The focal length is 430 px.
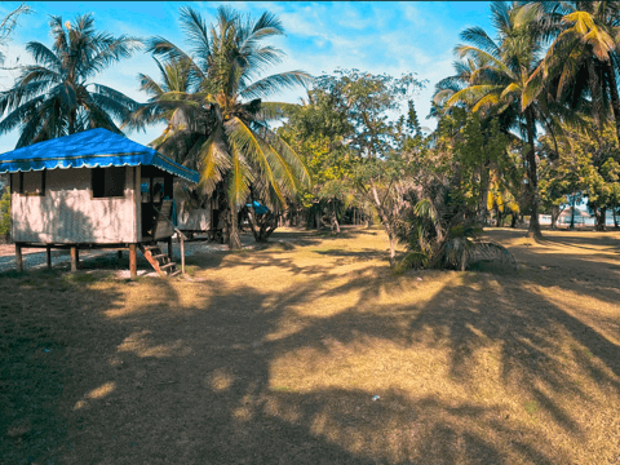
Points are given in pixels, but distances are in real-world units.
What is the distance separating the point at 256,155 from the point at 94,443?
42.3 feet

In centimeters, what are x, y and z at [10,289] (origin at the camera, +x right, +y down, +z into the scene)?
(-603, 116, 839)

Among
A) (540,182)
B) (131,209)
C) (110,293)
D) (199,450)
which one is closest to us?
(199,450)

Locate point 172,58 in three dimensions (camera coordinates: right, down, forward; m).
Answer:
(-5.46, -6.88, 16.77)

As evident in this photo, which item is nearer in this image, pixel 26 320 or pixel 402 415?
pixel 402 415

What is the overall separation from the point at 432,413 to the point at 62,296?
7293 mm

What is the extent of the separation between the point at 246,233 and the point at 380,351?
27.5 m

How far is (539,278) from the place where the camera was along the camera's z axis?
34.0ft

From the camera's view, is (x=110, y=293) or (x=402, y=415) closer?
(x=402, y=415)

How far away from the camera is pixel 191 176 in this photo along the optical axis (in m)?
12.5

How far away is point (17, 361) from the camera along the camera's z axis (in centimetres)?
493

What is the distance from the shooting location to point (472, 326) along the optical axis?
6648 mm

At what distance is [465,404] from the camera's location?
14.0ft

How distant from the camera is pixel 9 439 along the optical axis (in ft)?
11.2

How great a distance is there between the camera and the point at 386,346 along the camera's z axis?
5.88 metres

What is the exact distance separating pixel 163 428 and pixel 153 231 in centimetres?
847

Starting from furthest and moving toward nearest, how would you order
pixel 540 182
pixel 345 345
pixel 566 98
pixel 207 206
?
pixel 540 182, pixel 207 206, pixel 566 98, pixel 345 345

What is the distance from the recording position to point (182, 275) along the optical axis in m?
11.2

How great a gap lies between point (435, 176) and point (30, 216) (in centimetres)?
1045

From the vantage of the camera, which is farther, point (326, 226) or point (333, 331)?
point (326, 226)

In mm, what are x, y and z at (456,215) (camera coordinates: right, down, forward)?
(3531, -425, 10576)

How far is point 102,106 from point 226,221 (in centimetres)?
696

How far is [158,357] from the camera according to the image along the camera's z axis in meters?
5.42
